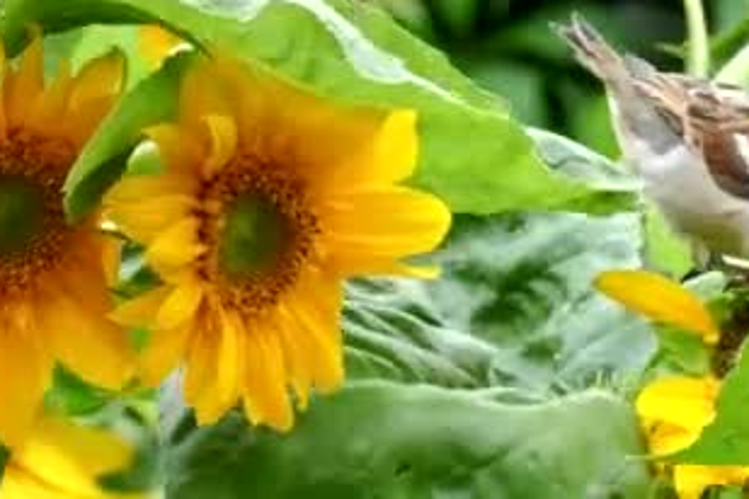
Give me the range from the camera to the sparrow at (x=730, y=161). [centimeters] 166.7 cm.
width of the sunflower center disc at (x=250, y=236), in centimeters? 2.8 cm.
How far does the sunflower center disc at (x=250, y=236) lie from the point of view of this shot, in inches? 61.3 in.
